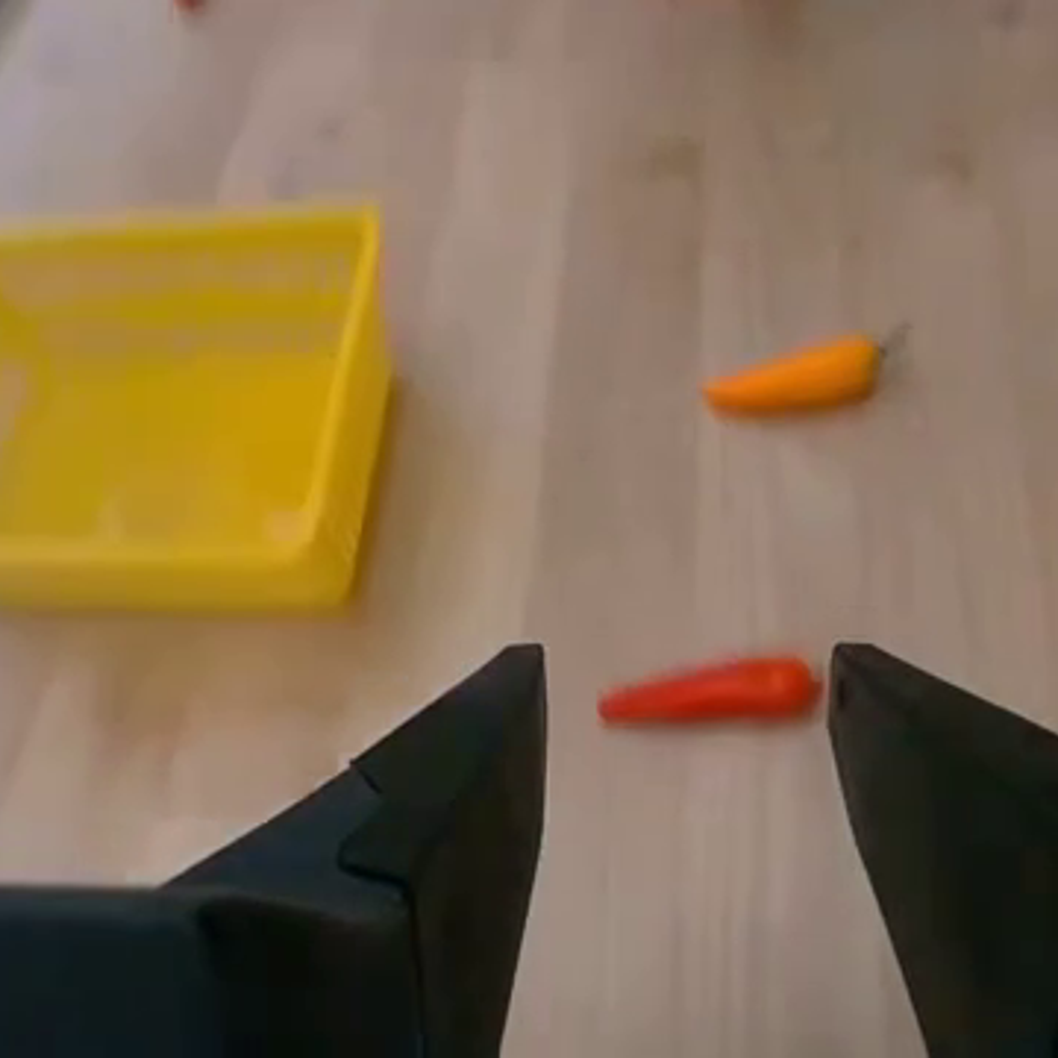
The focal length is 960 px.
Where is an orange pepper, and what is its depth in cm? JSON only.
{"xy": [821, 377], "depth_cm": 28.3}
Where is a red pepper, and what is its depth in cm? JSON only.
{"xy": [756, 689], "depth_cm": 24.1}
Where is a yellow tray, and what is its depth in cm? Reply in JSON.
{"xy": [98, 442], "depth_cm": 31.4}
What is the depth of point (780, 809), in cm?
23.6
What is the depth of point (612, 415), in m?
0.298
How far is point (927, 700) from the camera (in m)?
0.089
